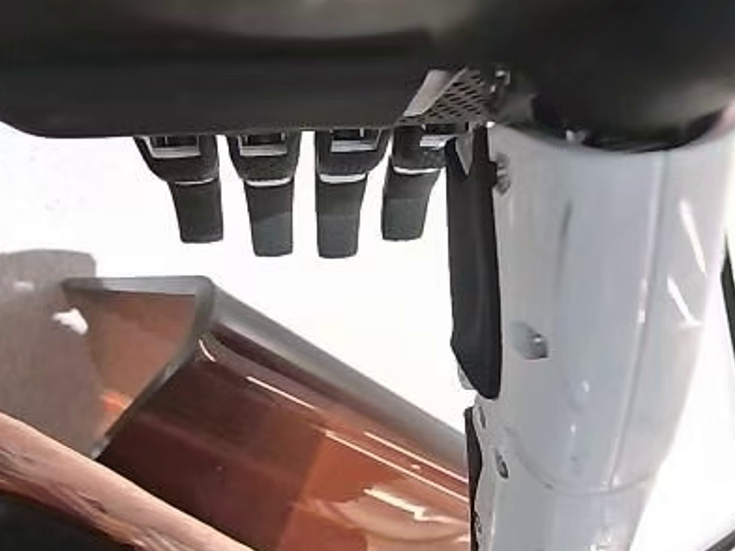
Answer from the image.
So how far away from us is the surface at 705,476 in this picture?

121.0 centimeters.

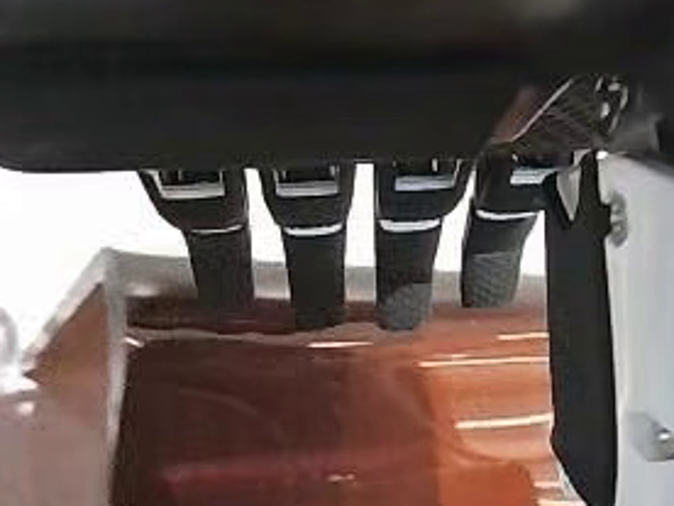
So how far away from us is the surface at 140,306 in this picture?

21.5 centimeters.

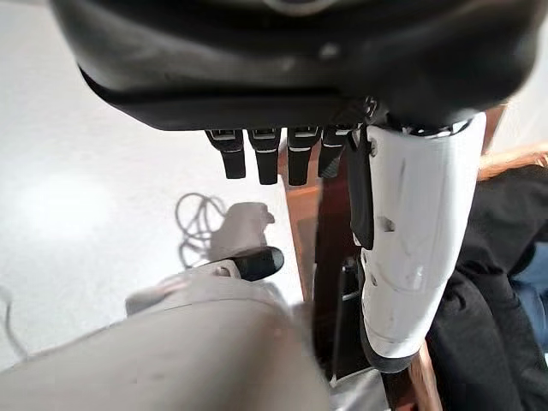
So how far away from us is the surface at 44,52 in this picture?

60.8 centimeters.

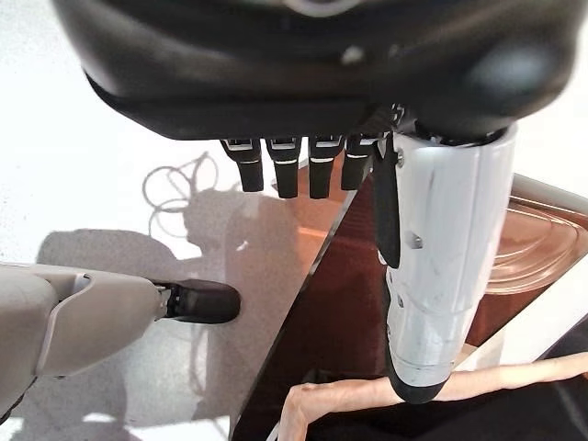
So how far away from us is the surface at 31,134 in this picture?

45.7 centimeters.

